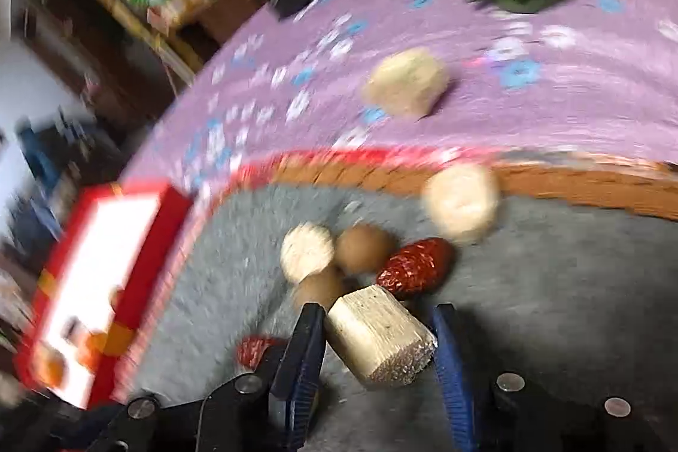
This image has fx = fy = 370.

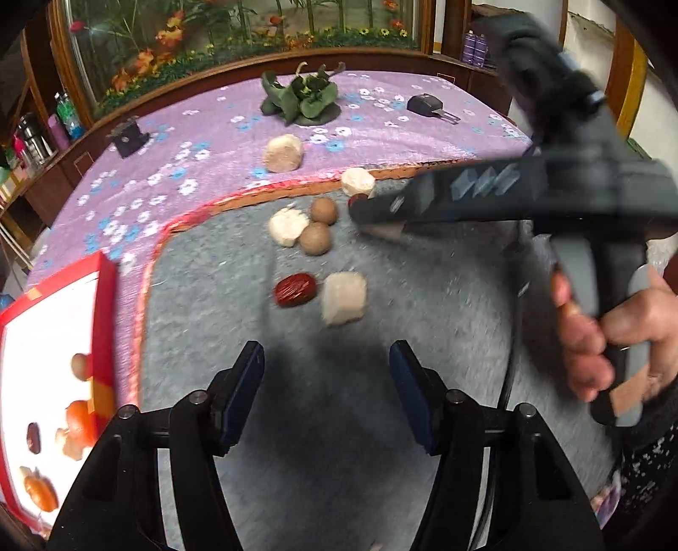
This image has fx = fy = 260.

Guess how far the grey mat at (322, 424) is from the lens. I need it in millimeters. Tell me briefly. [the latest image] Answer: Estimated at 123 mm.
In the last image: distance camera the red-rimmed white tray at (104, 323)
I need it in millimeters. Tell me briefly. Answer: The camera is 148 mm from the red-rimmed white tray at (104, 323).
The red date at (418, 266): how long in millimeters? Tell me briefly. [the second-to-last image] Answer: It's about 31 mm long.
